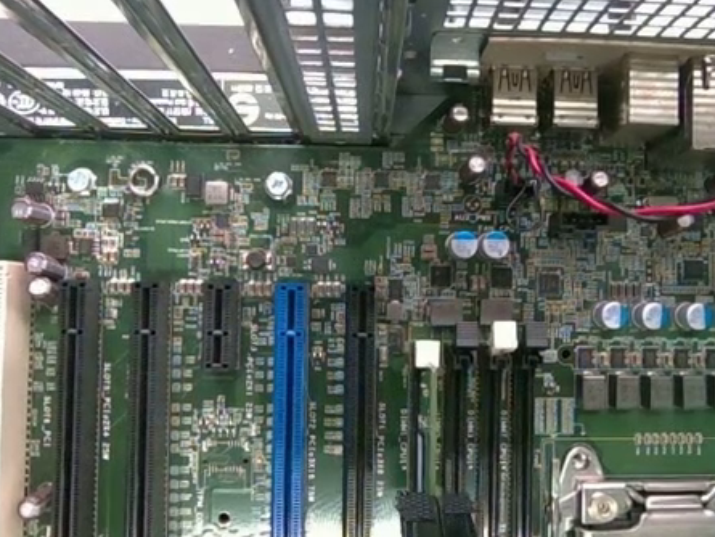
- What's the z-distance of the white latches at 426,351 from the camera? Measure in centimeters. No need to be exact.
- Depth: 17 cm.
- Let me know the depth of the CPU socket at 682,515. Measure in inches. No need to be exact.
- About 7 in.
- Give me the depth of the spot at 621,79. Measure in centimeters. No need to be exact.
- 17 cm.
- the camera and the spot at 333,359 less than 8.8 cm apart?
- No
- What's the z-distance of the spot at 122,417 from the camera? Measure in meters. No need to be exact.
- It's about 0.19 m away.
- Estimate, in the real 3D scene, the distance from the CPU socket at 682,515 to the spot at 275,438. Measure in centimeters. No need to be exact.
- 12 cm
